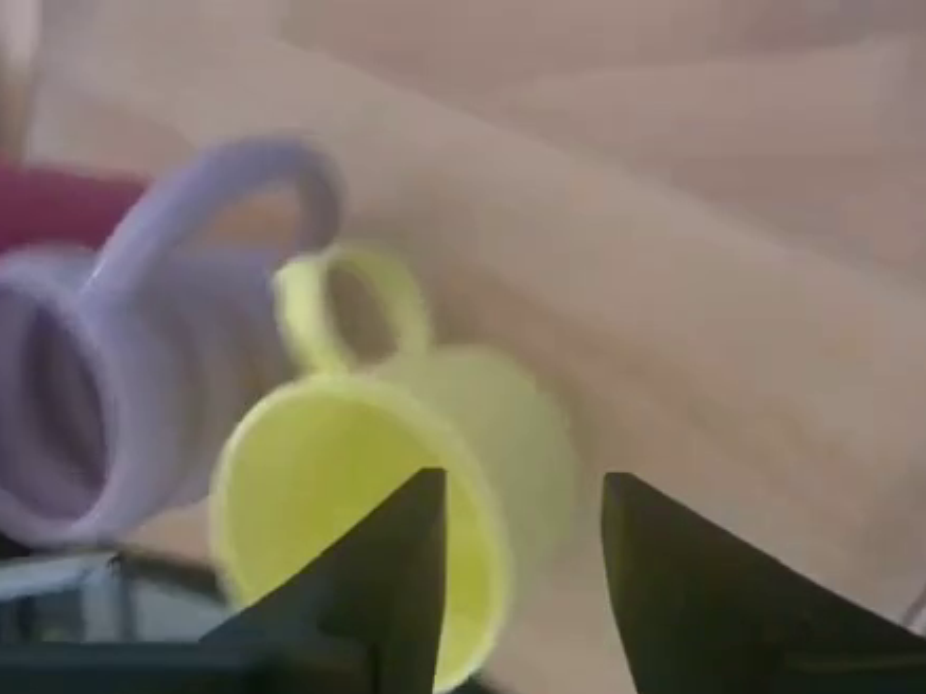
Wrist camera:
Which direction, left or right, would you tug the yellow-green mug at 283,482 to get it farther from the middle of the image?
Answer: left
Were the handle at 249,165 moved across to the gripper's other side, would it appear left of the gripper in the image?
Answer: no
